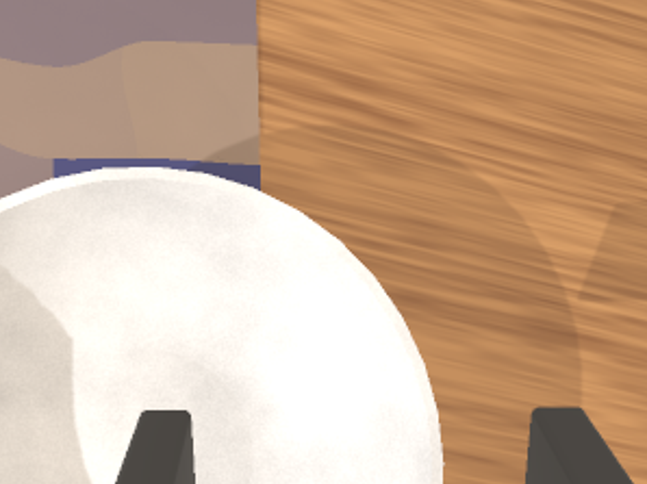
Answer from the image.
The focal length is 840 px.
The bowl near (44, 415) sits 12.3 centimetres from the gripper's fingertips.
